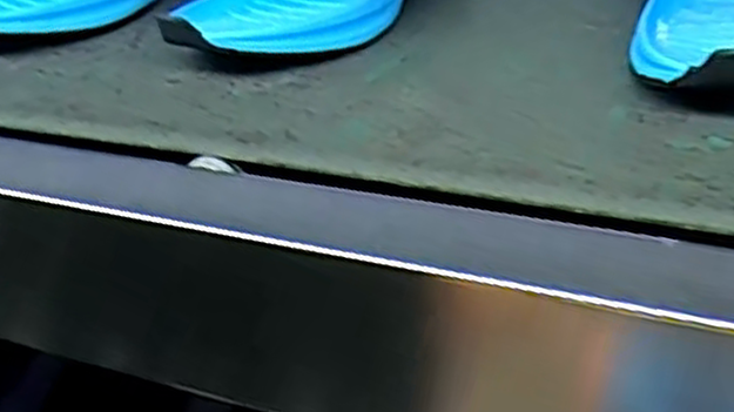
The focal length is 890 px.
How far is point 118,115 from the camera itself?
44.3 cm

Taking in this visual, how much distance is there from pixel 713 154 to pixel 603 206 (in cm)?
6.0

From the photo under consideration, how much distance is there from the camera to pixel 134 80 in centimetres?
47.8

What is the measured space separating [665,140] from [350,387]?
0.48m

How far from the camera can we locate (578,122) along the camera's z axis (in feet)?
1.30

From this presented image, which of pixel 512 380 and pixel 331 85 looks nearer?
pixel 331 85

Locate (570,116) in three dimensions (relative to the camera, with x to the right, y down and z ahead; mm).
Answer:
(92, -41, 404)

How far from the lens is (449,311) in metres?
0.79

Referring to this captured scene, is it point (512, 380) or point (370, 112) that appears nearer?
point (370, 112)

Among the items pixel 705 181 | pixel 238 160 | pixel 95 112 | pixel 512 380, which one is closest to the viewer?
pixel 705 181

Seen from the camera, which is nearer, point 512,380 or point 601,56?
point 601,56

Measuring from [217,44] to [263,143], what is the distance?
0.07m

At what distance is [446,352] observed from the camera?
2.598 feet

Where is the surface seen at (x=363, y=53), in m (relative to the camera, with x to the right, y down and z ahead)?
(-0.002, -0.083, 0.483)

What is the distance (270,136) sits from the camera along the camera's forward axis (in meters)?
0.41

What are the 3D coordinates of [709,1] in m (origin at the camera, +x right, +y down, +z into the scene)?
(0.175, -0.104, 0.455)

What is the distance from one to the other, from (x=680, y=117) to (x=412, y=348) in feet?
1.46

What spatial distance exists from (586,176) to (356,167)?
0.10 meters

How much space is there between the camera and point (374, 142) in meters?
0.40

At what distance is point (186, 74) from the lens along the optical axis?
0.48m

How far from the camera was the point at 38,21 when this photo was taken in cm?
53.5

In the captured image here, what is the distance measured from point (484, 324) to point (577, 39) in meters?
0.37

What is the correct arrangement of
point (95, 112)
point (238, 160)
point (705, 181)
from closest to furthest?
point (705, 181) < point (238, 160) < point (95, 112)
